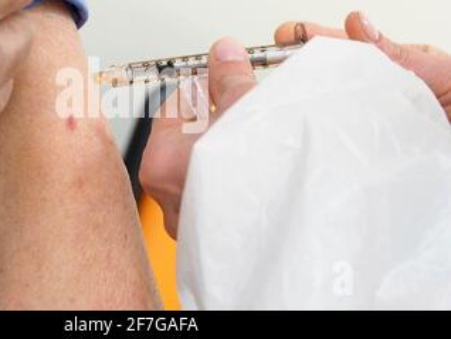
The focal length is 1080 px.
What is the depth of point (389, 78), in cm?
38.2
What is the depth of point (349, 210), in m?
0.358
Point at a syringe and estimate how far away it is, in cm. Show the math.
Position in the image: (186, 67)
Edge pixels: (97, 78), (301, 47)
Span in pixels = sqrt((301 - 97)**2 + (78 - 47)**2) = 206 px
Physical span ~ 9.5 cm
Depth = focal length * physical span / span in pixels = 1080 * 9.5 / 206 = 49.8 cm
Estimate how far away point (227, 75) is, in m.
0.404
